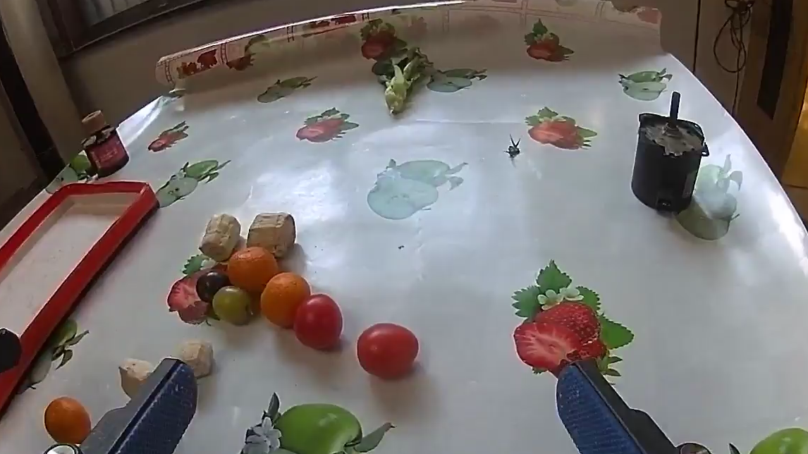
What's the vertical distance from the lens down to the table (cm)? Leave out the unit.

17.6

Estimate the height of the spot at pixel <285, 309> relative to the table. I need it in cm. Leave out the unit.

2.0

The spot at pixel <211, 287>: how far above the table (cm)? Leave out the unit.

1.7

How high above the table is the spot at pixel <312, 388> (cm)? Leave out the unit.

0.0

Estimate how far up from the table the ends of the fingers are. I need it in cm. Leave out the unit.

6.8

